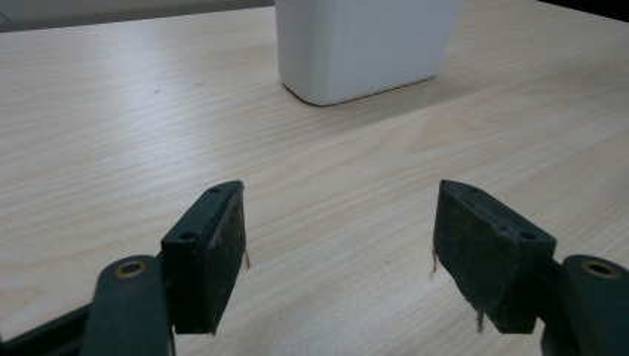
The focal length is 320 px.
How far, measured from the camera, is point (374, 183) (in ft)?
0.605

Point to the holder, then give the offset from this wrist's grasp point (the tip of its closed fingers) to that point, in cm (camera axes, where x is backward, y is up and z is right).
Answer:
(364, 45), offset (-11.1, 10.0, 2.5)

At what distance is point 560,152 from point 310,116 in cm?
17.4

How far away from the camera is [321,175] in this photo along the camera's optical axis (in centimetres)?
18.7

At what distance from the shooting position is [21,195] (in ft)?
0.537

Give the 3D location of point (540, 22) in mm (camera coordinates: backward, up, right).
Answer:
(-467, 227, 331)

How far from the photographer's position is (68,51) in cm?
30.6

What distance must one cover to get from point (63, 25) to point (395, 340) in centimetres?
162.8

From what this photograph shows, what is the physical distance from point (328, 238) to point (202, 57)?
0.795ft

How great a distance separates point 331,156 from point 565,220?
0.132 metres

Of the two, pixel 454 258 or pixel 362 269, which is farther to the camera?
pixel 362 269

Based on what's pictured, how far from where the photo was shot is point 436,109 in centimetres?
25.5

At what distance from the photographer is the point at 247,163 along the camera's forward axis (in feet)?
0.629

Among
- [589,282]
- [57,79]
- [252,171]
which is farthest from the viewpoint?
[57,79]

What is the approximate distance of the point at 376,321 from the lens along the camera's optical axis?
12.4 cm

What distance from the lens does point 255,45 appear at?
34.2 cm

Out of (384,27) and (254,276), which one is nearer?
(254,276)

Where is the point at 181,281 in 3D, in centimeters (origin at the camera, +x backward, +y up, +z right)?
(-6.1, -1.9, -2.5)
